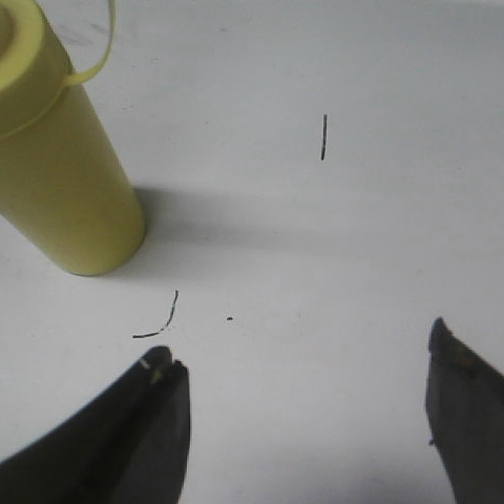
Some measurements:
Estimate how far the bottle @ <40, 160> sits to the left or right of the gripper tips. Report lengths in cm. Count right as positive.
-10.5
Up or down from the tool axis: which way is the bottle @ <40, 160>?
up
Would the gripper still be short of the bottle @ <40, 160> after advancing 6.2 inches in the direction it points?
no
